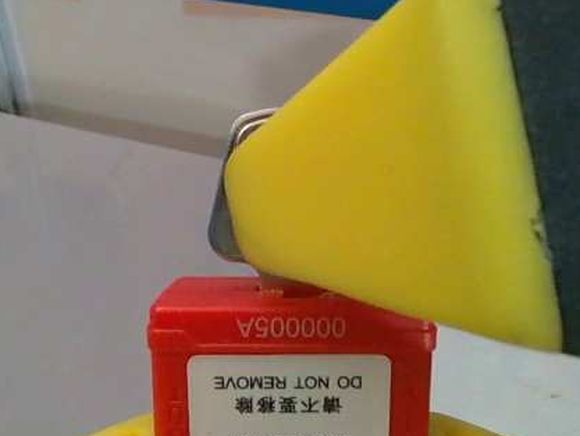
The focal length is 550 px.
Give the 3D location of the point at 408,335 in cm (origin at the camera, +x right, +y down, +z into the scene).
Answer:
(1.5, 1.5, 7.1)

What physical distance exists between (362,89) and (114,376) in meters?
0.291

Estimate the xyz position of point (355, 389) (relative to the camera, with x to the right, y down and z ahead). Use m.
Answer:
(0.009, 0.022, 0.071)

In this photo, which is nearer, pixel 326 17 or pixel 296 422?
pixel 296 422

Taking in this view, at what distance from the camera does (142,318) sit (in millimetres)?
343

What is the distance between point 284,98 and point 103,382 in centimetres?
34.3

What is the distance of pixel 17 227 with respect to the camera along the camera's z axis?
41.8 centimetres

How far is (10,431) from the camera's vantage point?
27.0 centimetres

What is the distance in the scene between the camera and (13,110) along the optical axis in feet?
2.107

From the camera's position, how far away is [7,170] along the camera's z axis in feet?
1.613

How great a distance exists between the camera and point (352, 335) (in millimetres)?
71

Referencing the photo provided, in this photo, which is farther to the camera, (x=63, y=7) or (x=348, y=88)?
(x=63, y=7)

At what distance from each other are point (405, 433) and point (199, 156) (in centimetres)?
47.7

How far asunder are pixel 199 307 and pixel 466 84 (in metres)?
0.044

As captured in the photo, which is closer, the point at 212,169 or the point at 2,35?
the point at 212,169

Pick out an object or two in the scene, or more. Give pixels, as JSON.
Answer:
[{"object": "key", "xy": [220, 231]}]

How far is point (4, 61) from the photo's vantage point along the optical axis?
62.1cm

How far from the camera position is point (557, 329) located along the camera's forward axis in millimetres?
44
